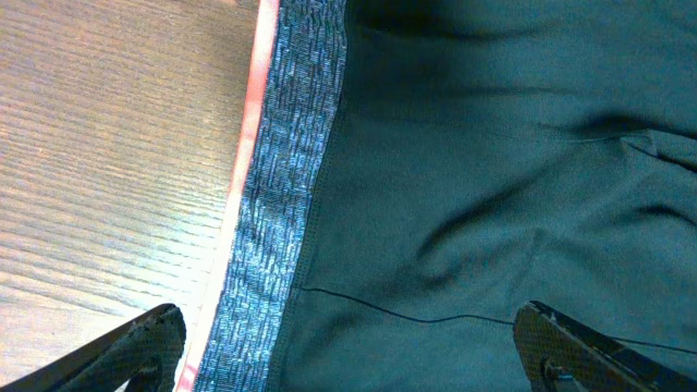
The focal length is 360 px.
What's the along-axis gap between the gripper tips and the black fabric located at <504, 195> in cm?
12.8
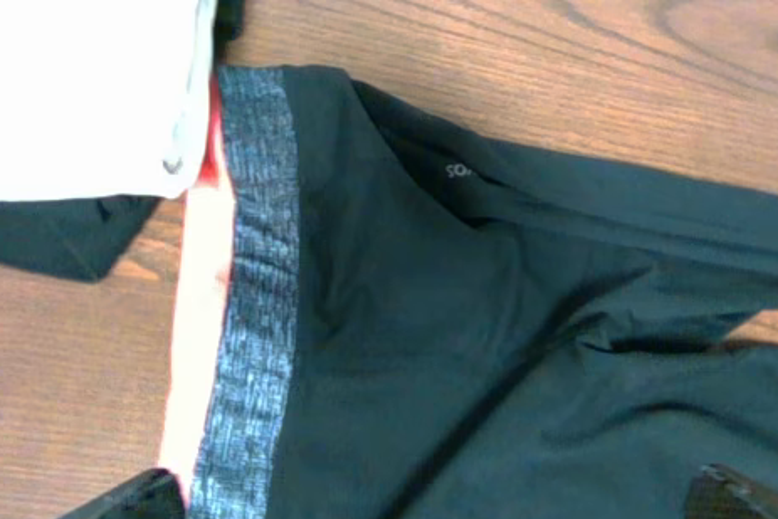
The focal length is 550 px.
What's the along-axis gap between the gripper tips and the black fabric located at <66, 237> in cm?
19.0
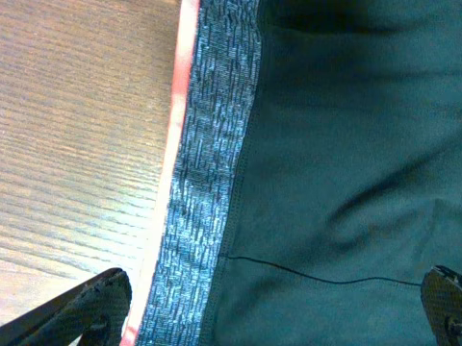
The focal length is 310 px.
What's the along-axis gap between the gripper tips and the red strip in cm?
12.6
